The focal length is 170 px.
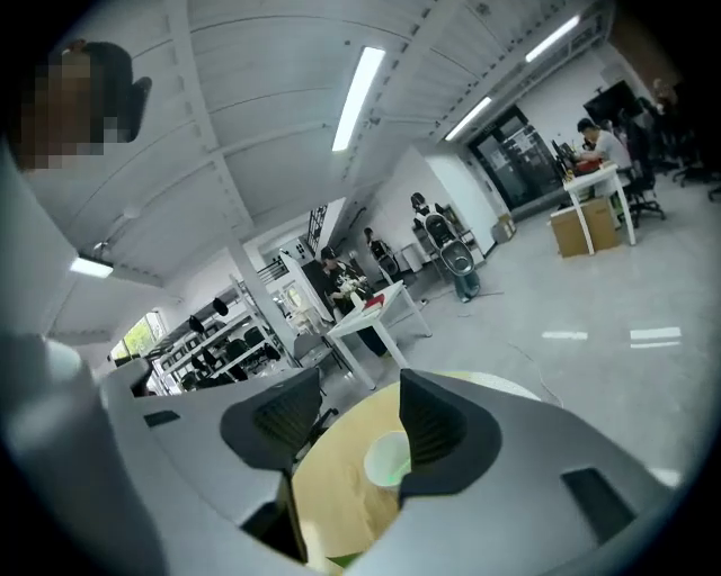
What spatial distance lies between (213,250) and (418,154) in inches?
165.00

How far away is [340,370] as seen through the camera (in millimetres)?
2349

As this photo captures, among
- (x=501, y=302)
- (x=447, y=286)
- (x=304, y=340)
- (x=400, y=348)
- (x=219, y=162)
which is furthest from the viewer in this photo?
(x=447, y=286)

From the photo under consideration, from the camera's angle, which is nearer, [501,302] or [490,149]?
[501,302]

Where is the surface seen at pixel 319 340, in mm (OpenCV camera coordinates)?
(-579, 808, 2403)

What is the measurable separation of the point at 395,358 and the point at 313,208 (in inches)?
119.14

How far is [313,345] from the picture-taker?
7.679 feet

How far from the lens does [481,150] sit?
11.472ft

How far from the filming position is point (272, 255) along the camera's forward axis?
7980mm

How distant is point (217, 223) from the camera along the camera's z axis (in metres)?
2.091

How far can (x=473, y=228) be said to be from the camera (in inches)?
117.63

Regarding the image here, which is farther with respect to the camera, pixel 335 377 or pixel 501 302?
pixel 335 377

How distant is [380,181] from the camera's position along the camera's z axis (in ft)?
11.728

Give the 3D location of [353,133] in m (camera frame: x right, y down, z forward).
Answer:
(-0.081, -2.251, 2.010)

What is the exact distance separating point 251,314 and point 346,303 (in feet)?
4.057

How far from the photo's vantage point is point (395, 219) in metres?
4.319

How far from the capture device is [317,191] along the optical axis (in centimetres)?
301.8

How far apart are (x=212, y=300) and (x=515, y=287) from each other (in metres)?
3.784

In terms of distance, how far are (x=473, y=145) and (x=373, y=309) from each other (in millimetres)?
5889

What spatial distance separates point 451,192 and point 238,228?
4.014 m

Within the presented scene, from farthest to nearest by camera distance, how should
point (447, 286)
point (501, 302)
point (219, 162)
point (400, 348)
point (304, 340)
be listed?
point (447, 286), point (304, 340), point (400, 348), point (501, 302), point (219, 162)

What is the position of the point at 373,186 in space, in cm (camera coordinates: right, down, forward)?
(37.9, -256.0, 399.5)

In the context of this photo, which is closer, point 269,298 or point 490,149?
point 269,298
